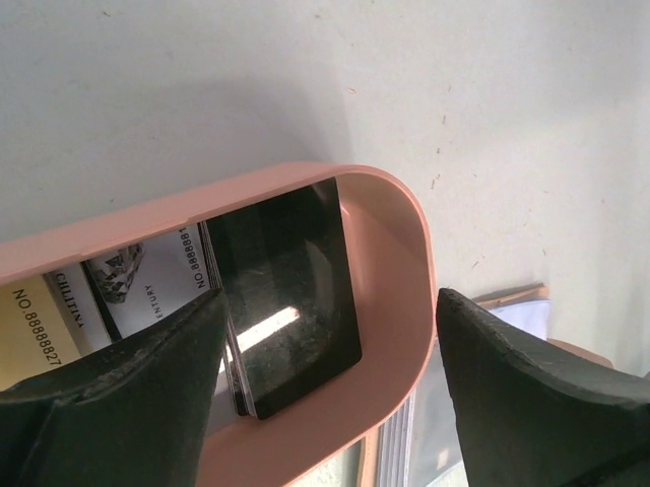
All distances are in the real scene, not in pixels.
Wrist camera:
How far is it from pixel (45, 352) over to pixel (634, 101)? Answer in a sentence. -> I'd say 37.8 cm.
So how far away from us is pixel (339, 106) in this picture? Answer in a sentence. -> It's 17.6 cm away.
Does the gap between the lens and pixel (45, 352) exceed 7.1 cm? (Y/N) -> Y
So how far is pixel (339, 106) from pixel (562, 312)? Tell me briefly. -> Close to 24.1 cm.
